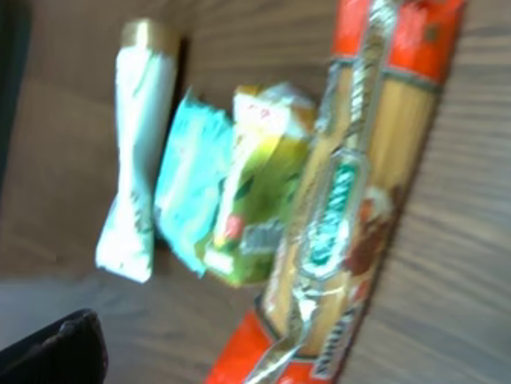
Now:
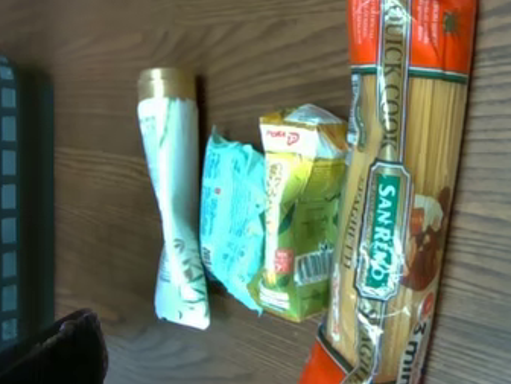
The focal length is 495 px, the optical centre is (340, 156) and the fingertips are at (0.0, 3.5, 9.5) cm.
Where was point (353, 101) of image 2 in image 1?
[327, 89]
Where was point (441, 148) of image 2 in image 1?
[401, 148]
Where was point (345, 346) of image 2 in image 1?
[277, 317]
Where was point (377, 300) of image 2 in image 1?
[315, 279]
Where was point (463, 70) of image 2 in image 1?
[434, 80]
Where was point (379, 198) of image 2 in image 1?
[334, 184]
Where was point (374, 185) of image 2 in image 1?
[331, 171]
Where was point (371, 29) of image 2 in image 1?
[356, 26]
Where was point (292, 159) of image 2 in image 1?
[260, 133]
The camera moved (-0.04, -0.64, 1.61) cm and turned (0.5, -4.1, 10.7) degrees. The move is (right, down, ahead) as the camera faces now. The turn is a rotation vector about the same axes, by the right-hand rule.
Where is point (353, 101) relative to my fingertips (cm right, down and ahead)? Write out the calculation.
In image 1: (327, 89)
Lens distortion: small
Without the rotation = (327, 89) rotated by (-0.5, 4.1, -10.7) degrees = (350, 94)
Disparity in y = 94 − 101 = -7 px, too small to triangulate
Depth ≈ 30.4 cm
Right of the camera = (x − centre x) × depth / focal length = (353 − 340) × 30.4 / 495 = 0.8 cm
Down from the camera = (y − centre y) × depth / focal length = (101 − 156) × 30.4 / 495 = -3.4 cm
From the fingertips = (right, down, depth) − fingertips = (0.8, -3.4, 30.4) − (0.0, 3.5, 9.5) = (0.8, -6.9, 20.9) cm
Would closing now pinch that exact spot? no
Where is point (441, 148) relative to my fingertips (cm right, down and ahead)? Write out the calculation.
In image 1: (401, 148)
Lens distortion: small
Without the rotation = (401, 148) rotated by (-0.5, 4.1, -10.7) degrees = (435, 138)
Disparity in y = 138 − 148 = -10 px
Pixels from centre = 138 − 156 = -18 px
Depth = (focal length × move down − pixels from centre × move ahead) / disparity = (495 × (-0.64) − (-18) × 1.61) / (-10) = (-316.8 − (-28.98)) / (-10) = -287.82 / (-10) = 28.8 cm
Right of the camera = (x − centre x) × depth / focal length = (441 − 340) × 28.8 / 495 = 5.9 cm
Down from the camera = (y − centre y) × depth / focal length = (148 − 156) × 28.8 / 495 = -0.5 cm
From the fingertips = (right, down, depth) − fingertips = (5.9, -0.5, 28.8) − (0.0, 3.5, 9.5) = (5.9, -4.0, 19.3) cm
Would closing now pinch that exact spot? no
